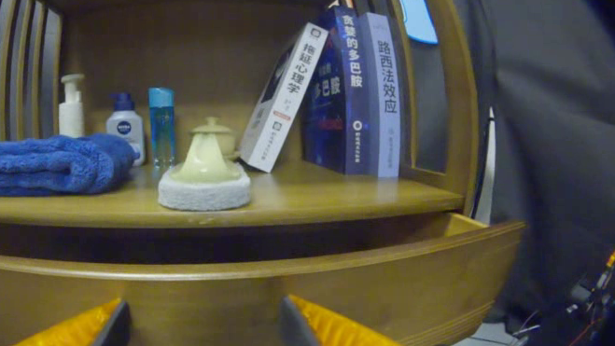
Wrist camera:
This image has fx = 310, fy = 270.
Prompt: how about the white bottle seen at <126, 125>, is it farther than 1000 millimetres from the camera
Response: No.

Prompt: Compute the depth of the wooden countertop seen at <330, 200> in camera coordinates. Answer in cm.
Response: 27.6 centimetres.

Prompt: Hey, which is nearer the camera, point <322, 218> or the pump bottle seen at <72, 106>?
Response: Point <322, 218>.

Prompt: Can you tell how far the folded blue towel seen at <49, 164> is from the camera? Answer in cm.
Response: 20.5 centimetres.

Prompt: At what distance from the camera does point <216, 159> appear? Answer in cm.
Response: 23.4 centimetres.

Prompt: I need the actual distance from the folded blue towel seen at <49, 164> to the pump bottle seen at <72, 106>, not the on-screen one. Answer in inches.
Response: 10.3 inches.

